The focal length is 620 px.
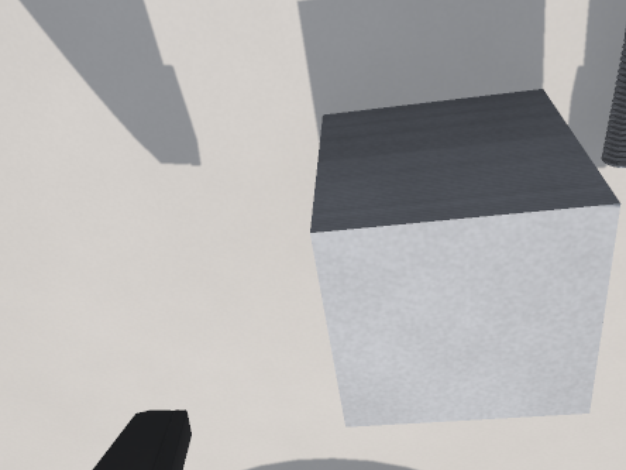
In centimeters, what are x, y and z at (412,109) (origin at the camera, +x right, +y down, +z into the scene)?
(1.7, -2.1, 10.6)

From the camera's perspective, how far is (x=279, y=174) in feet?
0.383

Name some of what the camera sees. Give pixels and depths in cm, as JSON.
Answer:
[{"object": "cube", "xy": [461, 260], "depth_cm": 8.0}]

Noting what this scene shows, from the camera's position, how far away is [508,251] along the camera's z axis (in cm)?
7.8

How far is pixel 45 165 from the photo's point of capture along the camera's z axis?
11.9 cm

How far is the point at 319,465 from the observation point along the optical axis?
0.165 m

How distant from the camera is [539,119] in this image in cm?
9.5

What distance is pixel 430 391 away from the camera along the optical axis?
9.3 cm

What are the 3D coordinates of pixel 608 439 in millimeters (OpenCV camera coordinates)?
(73, 51, 153)

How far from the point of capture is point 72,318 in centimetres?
14.0

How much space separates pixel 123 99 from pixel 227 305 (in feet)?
0.160

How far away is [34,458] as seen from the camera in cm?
17.0
